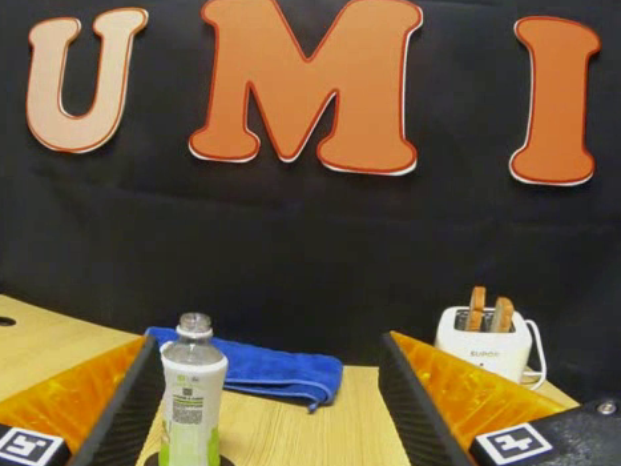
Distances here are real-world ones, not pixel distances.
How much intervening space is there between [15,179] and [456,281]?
2.631 ft

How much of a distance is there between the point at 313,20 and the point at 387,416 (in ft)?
2.10

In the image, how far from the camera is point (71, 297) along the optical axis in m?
0.70

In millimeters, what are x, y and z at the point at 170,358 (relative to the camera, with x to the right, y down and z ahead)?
(-104, 115, 306)

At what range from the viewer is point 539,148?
1.743 ft

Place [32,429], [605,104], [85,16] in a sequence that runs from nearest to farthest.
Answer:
[32,429] → [605,104] → [85,16]

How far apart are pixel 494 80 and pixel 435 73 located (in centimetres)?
8.8

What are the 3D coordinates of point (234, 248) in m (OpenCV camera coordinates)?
(-0.112, 0.028, 0.627)

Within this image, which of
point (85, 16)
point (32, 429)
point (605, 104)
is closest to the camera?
point (32, 429)

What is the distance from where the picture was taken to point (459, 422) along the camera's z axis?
10.1 centimetres

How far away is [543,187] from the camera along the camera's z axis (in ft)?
1.79

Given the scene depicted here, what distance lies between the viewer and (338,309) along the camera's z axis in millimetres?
629

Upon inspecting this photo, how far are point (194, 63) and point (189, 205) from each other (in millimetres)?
251

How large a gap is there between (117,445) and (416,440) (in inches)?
3.22

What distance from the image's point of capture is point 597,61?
49.1 cm

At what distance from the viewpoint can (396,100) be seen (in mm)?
547

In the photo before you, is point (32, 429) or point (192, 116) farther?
point (192, 116)

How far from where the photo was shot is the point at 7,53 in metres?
0.62

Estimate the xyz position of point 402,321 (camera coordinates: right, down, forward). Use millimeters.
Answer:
(140, 156, 624)

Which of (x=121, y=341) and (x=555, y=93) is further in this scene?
(x=121, y=341)

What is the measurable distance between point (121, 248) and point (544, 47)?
760 millimetres

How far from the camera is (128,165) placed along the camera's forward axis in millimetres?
627

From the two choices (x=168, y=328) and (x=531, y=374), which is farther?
(x=168, y=328)
